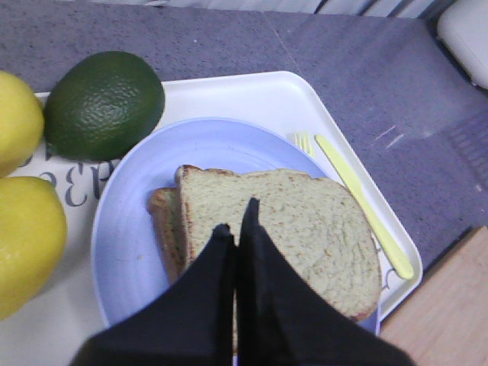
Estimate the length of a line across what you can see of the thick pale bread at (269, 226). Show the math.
Real size ≈ 15.2 cm
Edge pixels: (179, 197), (378, 261)
Size in pixels = sqrt((378 - 179)^2 + (261 - 197)^2) = 209 px
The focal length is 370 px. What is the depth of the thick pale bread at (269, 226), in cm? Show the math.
Depth = focal length * real size / size in pixels = 370 * 15.2 / 209 = 26.9 cm
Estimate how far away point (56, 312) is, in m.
0.219
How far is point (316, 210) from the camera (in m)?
0.268
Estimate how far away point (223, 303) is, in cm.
8.0
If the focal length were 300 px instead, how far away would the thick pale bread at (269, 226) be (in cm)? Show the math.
Depth = focal length * real size / size in pixels = 300 * 15.2 / 209 = 21.8 cm
